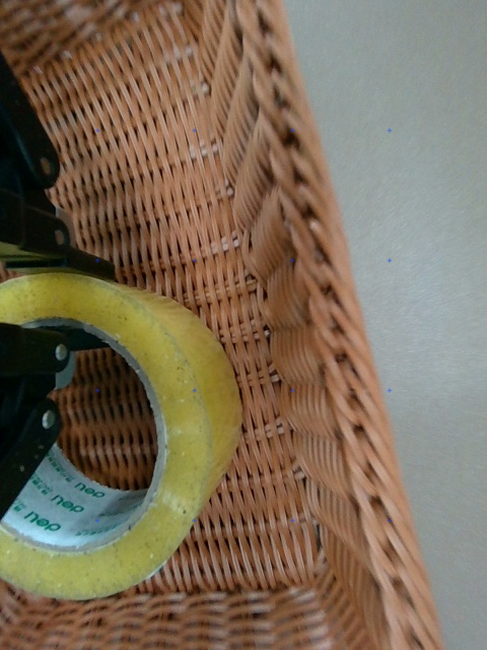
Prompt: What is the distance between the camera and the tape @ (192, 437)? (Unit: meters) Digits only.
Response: 0.120

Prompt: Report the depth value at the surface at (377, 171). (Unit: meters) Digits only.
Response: 0.166

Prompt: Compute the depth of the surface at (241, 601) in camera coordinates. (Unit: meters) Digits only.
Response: 0.175

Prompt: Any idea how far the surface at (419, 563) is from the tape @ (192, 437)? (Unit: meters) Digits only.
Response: 0.074

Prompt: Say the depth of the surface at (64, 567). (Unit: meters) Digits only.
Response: 0.130

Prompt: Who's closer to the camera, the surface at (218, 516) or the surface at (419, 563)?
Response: surface at (419, 563)

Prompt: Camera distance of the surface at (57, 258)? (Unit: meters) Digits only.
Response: 0.121

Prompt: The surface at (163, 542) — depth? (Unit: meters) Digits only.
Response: 0.122

